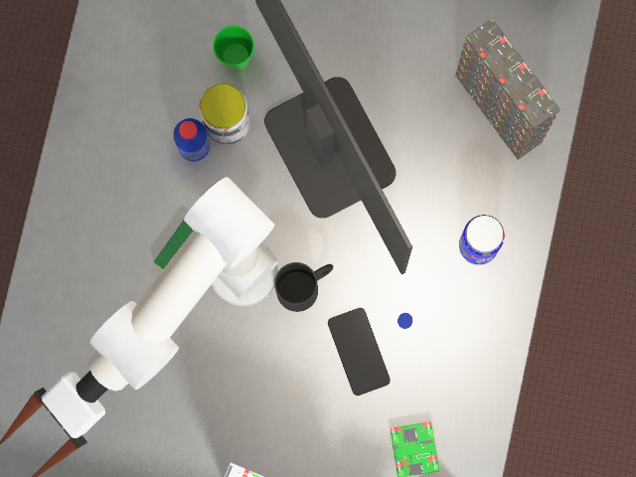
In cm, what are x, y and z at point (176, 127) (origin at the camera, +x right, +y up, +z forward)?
(-24.6, 19.2, 348.9)

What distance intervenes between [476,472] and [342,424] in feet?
0.815

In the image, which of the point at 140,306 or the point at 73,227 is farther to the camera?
the point at 73,227

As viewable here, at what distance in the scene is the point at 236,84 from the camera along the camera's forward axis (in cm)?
360.9

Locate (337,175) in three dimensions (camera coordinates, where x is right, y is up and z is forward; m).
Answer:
(0.034, 0.112, 3.575)

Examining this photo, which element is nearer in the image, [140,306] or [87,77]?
[140,306]

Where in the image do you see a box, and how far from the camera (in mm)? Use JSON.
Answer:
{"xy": [505, 89], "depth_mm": 3302}

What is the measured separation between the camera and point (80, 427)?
311.1 centimetres

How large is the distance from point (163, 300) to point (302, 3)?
33.05 inches

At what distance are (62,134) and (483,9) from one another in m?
0.791

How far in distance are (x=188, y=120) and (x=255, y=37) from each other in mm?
238

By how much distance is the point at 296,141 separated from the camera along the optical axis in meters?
3.584

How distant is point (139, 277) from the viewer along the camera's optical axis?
11.687 feet

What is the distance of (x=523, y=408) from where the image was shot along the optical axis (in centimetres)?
432.1

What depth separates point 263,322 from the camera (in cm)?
354.9

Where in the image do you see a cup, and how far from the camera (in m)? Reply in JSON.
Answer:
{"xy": [234, 47], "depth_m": 3.615}

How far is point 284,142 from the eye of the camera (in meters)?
3.584

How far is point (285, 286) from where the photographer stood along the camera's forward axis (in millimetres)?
3554

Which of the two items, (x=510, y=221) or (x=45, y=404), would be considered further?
(x=510, y=221)
